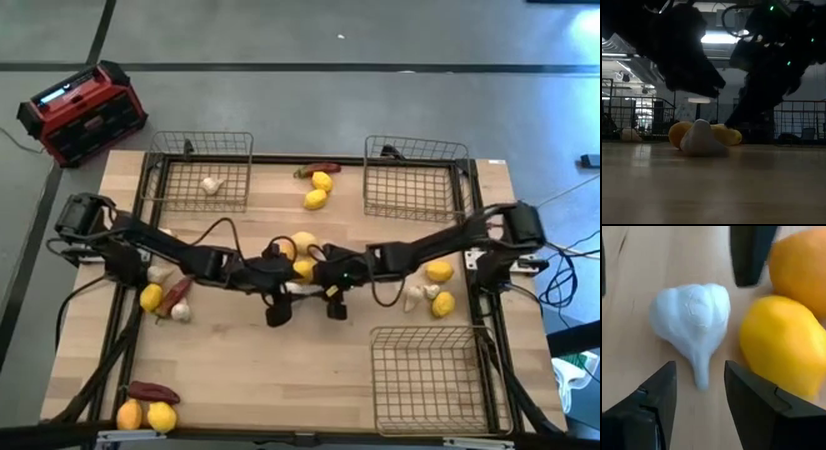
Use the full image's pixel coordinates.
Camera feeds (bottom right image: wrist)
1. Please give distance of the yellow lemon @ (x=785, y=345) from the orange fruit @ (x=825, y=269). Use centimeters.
6.3cm
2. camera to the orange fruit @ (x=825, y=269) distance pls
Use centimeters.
14.9cm
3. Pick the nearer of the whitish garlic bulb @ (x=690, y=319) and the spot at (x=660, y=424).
the spot at (x=660, y=424)
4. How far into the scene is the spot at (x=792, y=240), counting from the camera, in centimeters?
15.4cm
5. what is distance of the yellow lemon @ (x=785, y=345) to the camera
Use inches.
5.1in
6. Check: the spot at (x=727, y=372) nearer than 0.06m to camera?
no
